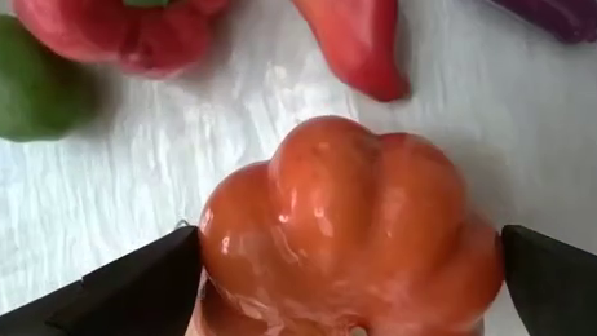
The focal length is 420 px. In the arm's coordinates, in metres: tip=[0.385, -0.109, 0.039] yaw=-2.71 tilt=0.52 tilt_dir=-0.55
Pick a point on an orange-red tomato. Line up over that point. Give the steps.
Orange-red tomato: at (353, 253)
Where the gripper would land: (351, 247)
Error right in the image ≈ 0.005 m
Error up in the image ≈ 0.001 m
Image right, in the arm's axes = (cos(yaw), sin(yaw)) = (cos(-2.71), sin(-2.71)) = (-0.908, -0.418)
Image up, in the arm's axes = (-sin(yaw), cos(yaw)) = (0.418, -0.908)
Move = error right × image right + error up × image up = 0.005 × (-0.908, -0.418) + 0.001 × (0.418, -0.908) = (-0.004, -0.003) m
New position = tip + move = (0.385, -0.109) + (-0.004, -0.003) = (0.381, -0.112) m
Distance to move = √((-0.004)² + (-0.003)²) = 0.005 m
Lined up already (within 0.02 m)? 0.005 < 0.02, so yes
